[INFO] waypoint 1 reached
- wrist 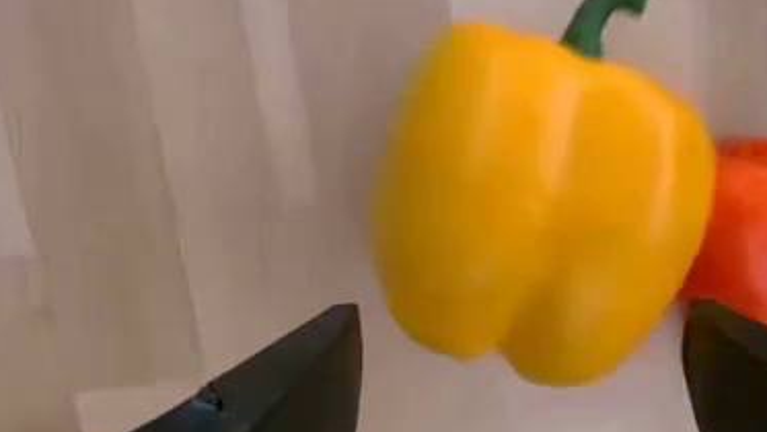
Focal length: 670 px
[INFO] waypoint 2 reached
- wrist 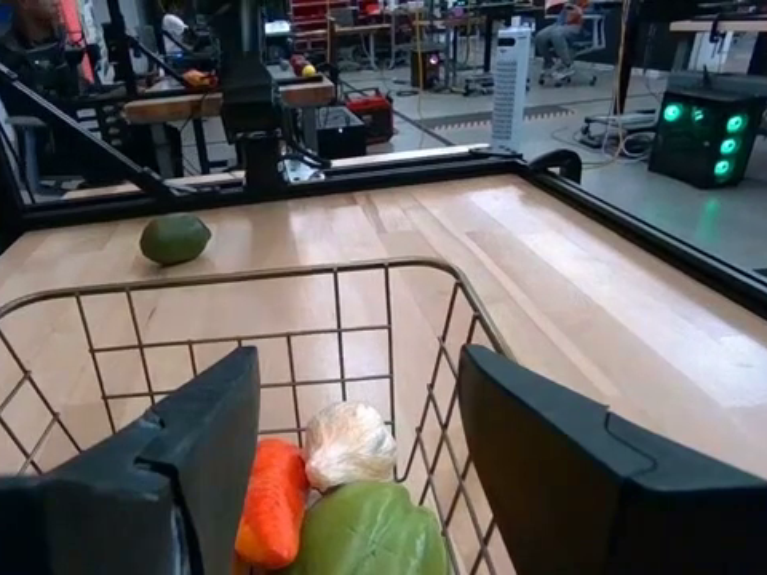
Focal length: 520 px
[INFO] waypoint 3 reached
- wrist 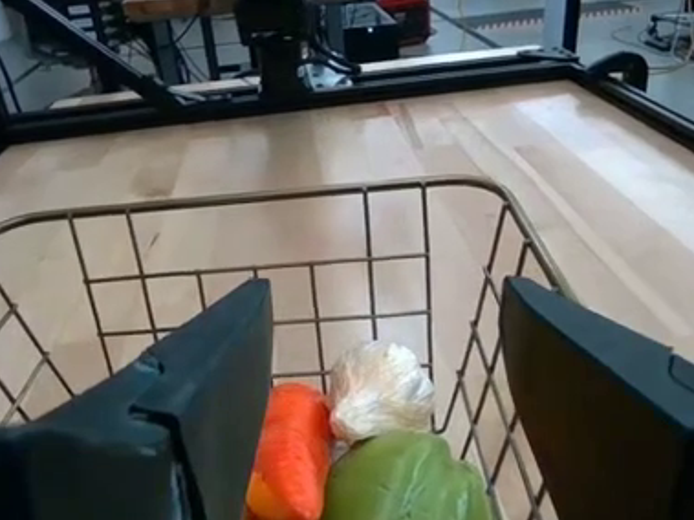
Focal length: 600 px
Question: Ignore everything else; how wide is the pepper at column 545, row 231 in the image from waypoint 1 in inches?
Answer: Something like 3in.

